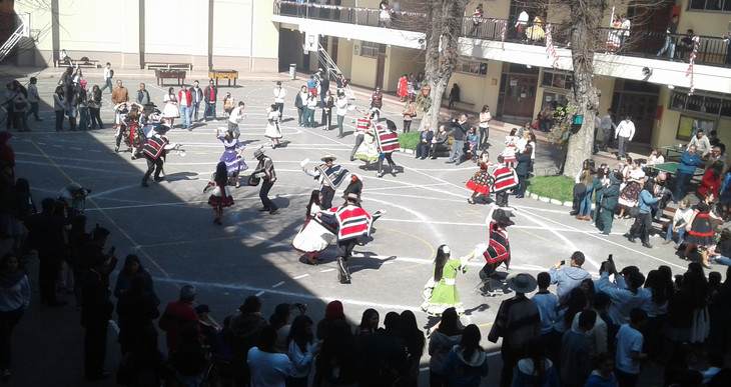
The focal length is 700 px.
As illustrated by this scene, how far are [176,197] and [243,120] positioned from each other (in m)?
12.4

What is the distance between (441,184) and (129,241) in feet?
33.8

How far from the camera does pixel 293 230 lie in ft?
52.3

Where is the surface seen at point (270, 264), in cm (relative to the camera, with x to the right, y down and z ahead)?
(-186, 140, 1373)

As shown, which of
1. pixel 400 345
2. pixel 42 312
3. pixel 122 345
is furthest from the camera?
pixel 42 312

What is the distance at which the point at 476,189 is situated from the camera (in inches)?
750

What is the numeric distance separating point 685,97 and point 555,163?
17.6 feet

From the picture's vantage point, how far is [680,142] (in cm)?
2619

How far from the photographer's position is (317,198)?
44.8 feet

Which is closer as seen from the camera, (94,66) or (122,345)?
(122,345)

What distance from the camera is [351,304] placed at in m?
12.0

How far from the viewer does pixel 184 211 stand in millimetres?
16688

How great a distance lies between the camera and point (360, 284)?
13062 millimetres

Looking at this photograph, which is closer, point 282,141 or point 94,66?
point 282,141

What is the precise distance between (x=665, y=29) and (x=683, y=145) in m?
4.87

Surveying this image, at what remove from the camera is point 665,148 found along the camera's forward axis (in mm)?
23750

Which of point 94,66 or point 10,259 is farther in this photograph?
point 94,66

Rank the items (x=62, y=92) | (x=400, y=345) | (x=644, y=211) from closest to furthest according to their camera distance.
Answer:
(x=400, y=345), (x=644, y=211), (x=62, y=92)

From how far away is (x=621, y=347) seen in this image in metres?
8.29

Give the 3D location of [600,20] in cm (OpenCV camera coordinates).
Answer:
(720, -531, 2141)

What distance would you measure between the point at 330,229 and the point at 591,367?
21.2ft

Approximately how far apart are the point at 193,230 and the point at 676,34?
55.6ft

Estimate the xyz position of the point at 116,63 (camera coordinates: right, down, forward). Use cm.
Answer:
(-1429, -748, 4009)
